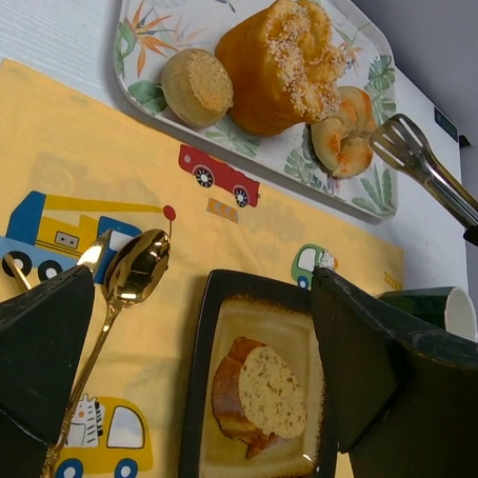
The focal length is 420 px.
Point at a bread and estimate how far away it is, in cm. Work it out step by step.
Pixel: (282, 62)
Edge pixels: (263, 10), (298, 122)
Span in pixels = √((298 − 263)² + (122 − 10)²) = 117 px
Actual span ≈ 10.3 cm
Depth = focal length × actual span / span in pixels = 420 × 10.3 / 117 = 37.0 cm
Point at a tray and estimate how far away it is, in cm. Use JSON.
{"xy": [173, 12], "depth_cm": 39.0}
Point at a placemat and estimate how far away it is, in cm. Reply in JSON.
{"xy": [48, 145], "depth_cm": 30.0}
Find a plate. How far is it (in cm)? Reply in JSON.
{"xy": [266, 310], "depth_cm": 39.6}
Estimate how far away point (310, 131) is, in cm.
49.6
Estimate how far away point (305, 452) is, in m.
0.407
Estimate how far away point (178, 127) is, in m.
0.360
